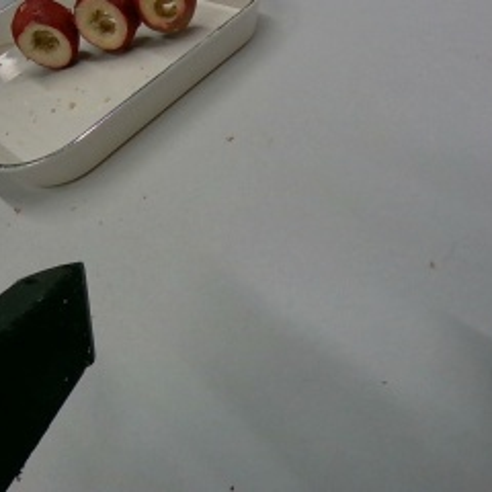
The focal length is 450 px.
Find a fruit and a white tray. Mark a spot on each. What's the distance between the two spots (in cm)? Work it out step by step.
Fruit: at (44, 21), depth ≈ 20.7 cm
White tray: at (33, 121), depth ≈ 20.7 cm
Gap in the image plane ≈ 4.7 cm
Depth gap = 20.7 − 20.7 = 0.0 cm
Distance = √(gap in the image plane² + depth gap²) = √(4.7² + 0.0²) = 4.7 cm
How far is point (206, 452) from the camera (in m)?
0.109
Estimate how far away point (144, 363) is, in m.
0.127
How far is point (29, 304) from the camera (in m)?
0.073
